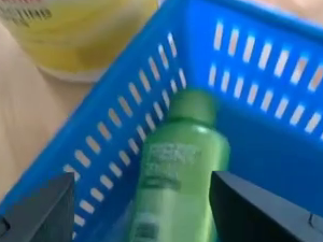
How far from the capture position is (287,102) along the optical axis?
146mm

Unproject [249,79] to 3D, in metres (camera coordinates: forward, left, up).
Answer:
(0.147, -0.035, 0.017)

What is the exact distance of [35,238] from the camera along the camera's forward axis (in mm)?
63

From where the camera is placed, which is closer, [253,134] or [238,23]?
[238,23]

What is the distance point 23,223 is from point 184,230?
0.07 m

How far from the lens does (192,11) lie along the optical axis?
0.14m

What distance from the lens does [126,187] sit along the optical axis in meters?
0.16

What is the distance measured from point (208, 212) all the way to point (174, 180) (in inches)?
0.64

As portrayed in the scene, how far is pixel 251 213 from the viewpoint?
0.08m

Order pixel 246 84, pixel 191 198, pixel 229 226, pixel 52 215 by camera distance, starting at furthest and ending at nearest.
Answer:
1. pixel 246 84
2. pixel 191 198
3. pixel 229 226
4. pixel 52 215

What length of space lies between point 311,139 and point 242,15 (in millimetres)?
62

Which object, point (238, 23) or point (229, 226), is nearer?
point (229, 226)

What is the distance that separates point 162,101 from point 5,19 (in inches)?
3.18

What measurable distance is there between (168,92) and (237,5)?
0.05 meters

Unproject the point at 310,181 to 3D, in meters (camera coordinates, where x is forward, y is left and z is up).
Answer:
(0.146, -0.058, -0.024)

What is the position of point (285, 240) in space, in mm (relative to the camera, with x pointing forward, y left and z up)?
(72, -24, -23)

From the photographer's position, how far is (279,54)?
0.13 meters

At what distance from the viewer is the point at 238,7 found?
4.90 inches

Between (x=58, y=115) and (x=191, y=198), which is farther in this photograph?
(x=58, y=115)

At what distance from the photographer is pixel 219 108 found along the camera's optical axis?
16.6cm

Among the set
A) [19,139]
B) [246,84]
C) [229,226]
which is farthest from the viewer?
[19,139]

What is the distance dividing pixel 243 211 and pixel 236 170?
6.5 cm

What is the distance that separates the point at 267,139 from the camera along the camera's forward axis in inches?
6.15
